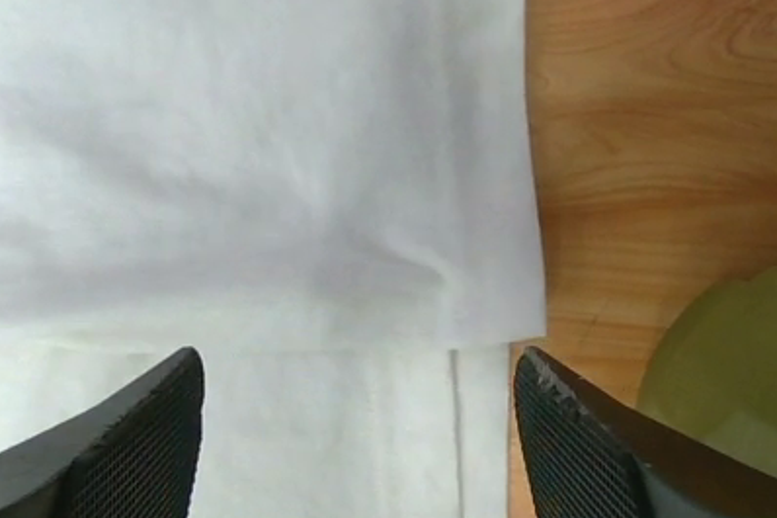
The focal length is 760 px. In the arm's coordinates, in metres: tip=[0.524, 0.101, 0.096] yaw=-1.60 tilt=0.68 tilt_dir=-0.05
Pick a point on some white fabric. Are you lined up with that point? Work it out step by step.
White fabric: pixel (82, 129)
Going straight down, the gripper lands at: (360, 284)
Offset right in the image ~ -0.077 m
Offset up in the image ~ 0.046 m
Image right, in the arm's axes = (cos(yaw), sin(yaw)) = (cos(-1.60), sin(-1.60)) = (-0.029, -1.000)
Image up, in the arm's axes = (-sin(yaw), cos(yaw)) = (1.000, -0.029)
Move = offset right * image right + offset up * image up = -0.077 * (-0.029, -1.000) + 0.046 * (1.000, -0.029) = (0.048, 0.076) m
Target = tip + move = (0.524, 0.101) + (0.048, 0.076) = (0.572, 0.177) m
Distance to move = sqrt(0.048**2 + 0.076**2) = 0.090 m
Lined up (within 0.02 m)? 0.090 >= 0.02, so no
